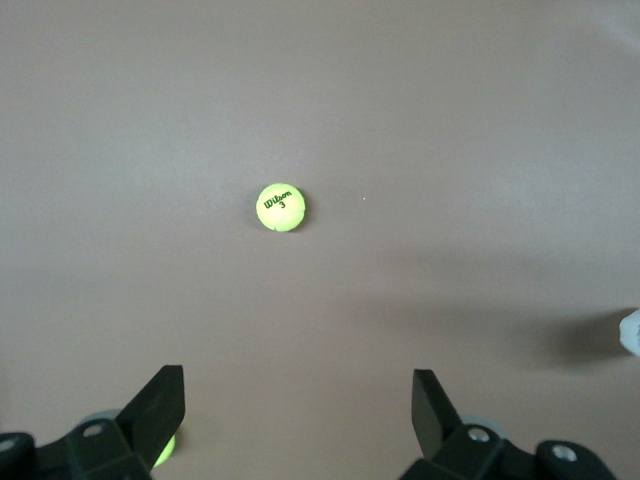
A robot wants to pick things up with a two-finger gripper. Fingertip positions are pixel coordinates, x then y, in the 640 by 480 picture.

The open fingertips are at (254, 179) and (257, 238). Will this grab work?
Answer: No

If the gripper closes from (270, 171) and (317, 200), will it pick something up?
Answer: No

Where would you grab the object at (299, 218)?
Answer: [[281, 177], [282, 237]]

